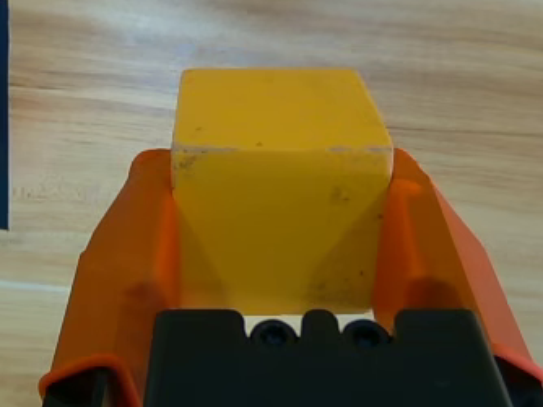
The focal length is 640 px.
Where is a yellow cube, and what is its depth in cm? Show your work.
Position in the image: (282, 153)
Endpoints: (174, 191), (386, 191)
Apparent size = 386 - 174 = 212 px
True size ~ 4.2 cm
Distance = focal length * true size / apparent size = 640 * 4.2 / 212 = 12.7 cm
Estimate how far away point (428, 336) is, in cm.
8.0
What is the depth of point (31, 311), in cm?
29.6
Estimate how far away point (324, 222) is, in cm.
12.8
